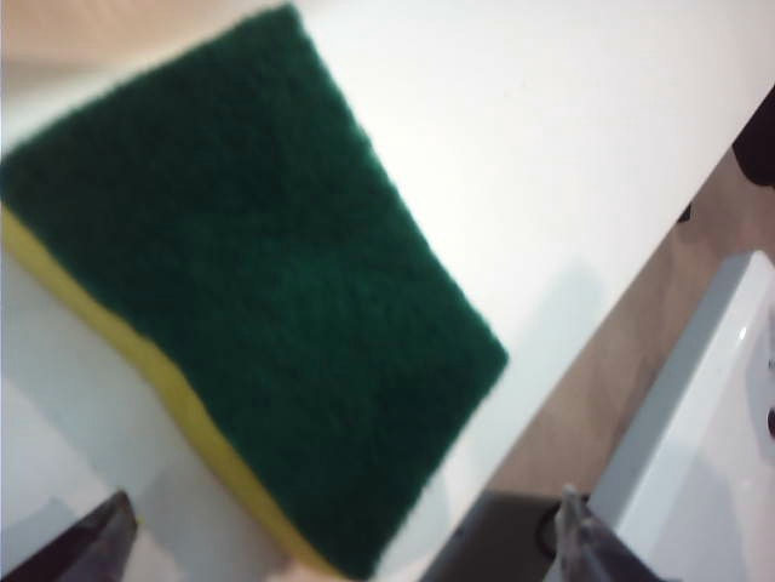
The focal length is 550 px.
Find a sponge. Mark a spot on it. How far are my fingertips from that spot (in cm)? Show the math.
Where the fingertips would meet: pixel (344, 513), depth ≈ 9.5 cm
Sponge: pixel (213, 211), depth ≈ 10.2 cm
Ahead = object depth - fingertip depth = 10.2 - 9.5 = 0.7 cm
Right of the fingertips ≈ -2.5 cm
Down from the fingertips ≈ -5.3 cm
Distance = sqrt(ahead^2 + right^2 + down^2) = sqrt(0.7^2 + (-2.5)^2 + (-5.3)^2) = 5.9 cm
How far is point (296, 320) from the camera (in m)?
0.112
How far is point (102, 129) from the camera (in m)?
0.090
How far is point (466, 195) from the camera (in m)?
0.189
